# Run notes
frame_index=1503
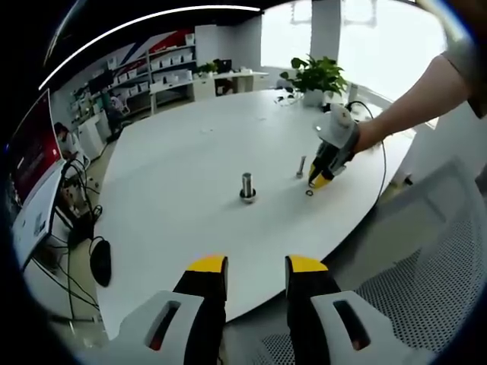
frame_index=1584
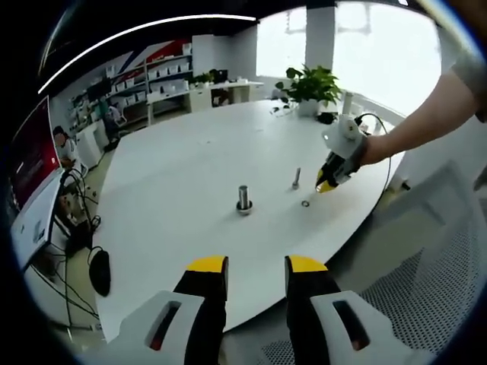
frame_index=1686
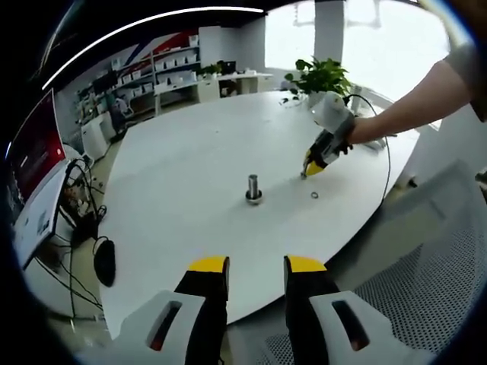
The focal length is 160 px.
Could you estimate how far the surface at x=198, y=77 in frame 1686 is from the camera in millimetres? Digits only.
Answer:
2701
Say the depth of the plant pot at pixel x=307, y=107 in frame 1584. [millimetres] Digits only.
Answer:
919
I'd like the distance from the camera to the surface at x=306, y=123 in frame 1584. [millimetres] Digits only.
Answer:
839
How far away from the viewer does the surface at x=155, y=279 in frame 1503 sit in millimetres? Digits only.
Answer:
218
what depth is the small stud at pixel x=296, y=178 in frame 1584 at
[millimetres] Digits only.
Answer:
401
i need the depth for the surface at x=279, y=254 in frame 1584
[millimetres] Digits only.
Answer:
281
